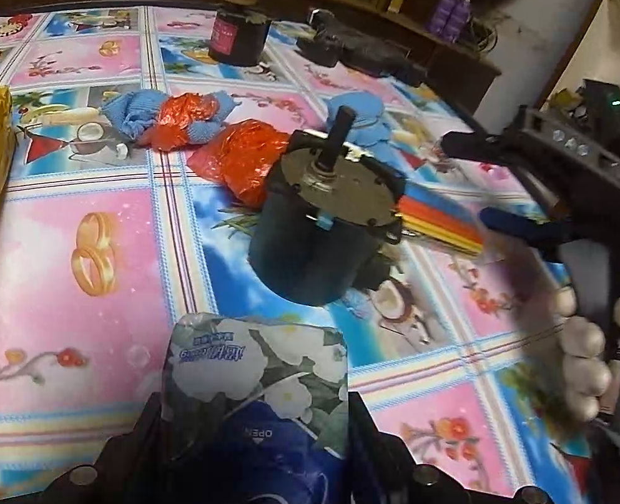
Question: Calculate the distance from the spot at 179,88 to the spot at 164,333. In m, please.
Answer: 0.234

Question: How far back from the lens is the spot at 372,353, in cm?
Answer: 18.4

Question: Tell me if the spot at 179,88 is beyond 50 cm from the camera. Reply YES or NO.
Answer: NO

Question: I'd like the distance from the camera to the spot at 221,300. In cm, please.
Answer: 17.4

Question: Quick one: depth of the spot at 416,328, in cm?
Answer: 20.6

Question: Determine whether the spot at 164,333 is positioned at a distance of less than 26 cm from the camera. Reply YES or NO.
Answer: YES

